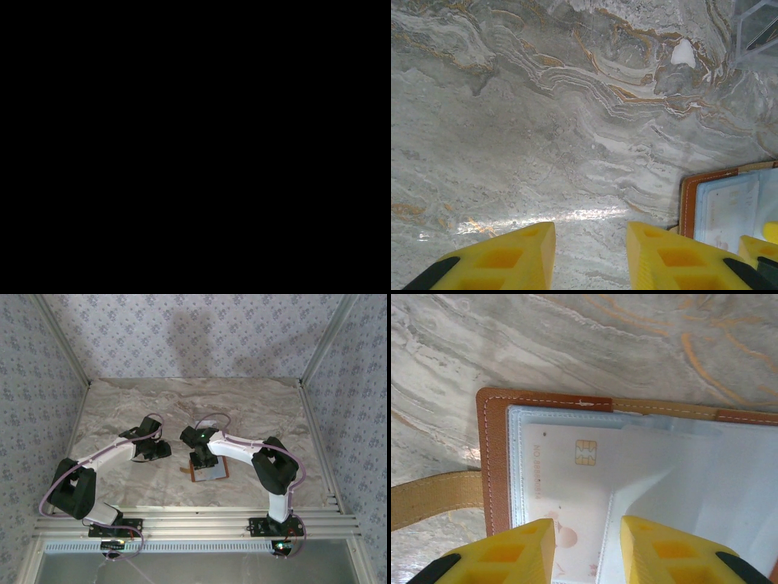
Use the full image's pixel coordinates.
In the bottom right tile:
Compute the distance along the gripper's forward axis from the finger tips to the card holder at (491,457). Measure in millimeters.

26 millimeters in the pointing direction.

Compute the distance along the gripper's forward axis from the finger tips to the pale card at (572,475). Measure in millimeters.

20 millimeters in the pointing direction.

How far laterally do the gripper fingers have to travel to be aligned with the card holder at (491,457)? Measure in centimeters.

Roughly 4.4 centimeters to the left for the card holder at (491,457).

